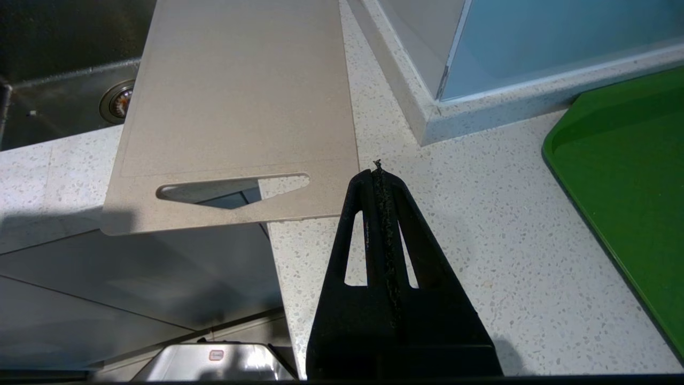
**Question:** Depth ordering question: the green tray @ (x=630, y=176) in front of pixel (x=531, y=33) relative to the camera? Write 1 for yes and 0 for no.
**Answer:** 0

